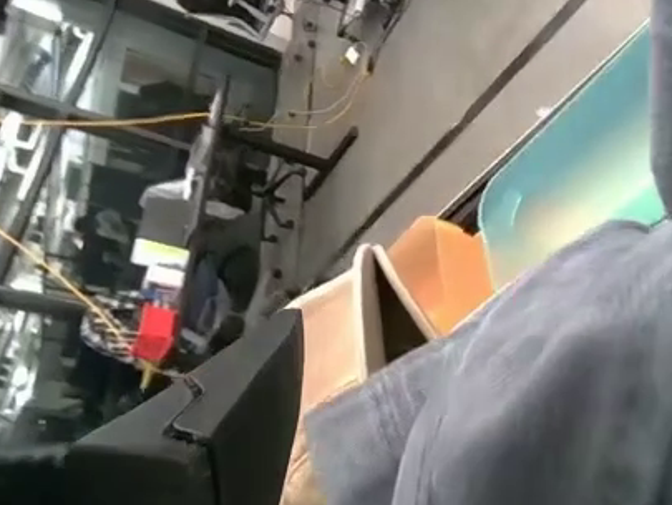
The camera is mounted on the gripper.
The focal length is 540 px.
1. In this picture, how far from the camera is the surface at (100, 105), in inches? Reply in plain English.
The camera sees the surface at (100, 105) at a depth of 187.6 in.
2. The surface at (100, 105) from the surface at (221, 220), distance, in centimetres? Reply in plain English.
The segment joining the surface at (100, 105) and the surface at (221, 220) has a length of 200.8 cm.
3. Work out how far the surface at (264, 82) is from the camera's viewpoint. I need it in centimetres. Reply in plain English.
Measured from the camera, the surface at (264, 82) is 556.1 cm away.
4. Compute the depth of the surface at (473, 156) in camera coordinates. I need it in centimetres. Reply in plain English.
In camera coordinates, the surface at (473, 156) has a depth of 220.7 cm.
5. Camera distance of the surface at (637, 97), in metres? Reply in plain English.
The range from the camera to the surface at (637, 97) is 0.228 m.
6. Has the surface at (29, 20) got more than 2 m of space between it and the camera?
yes
